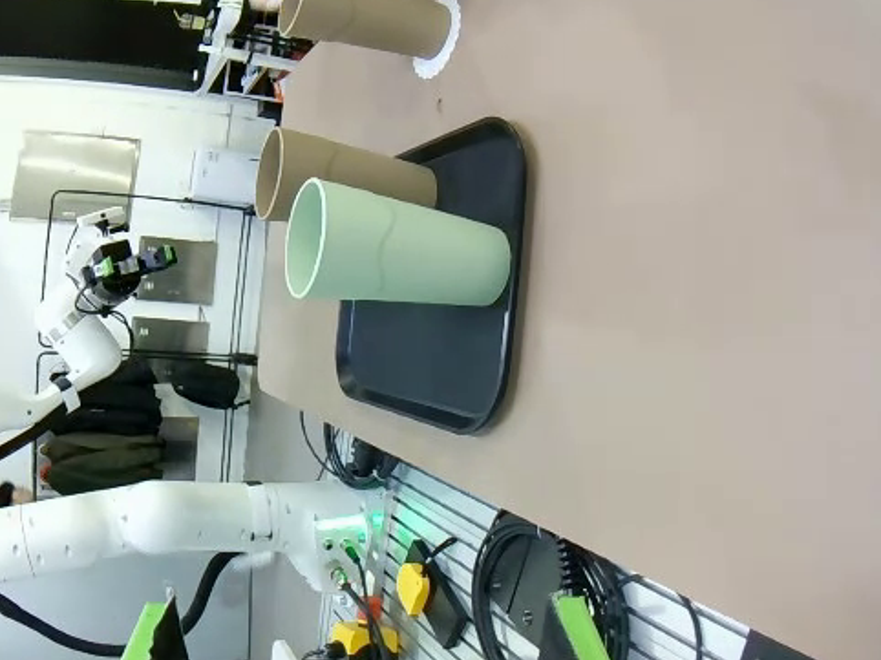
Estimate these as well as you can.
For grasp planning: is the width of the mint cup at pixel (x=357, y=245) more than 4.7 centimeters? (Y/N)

Y

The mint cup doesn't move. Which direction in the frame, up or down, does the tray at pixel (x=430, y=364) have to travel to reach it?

up

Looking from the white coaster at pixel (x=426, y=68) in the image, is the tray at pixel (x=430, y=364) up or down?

down

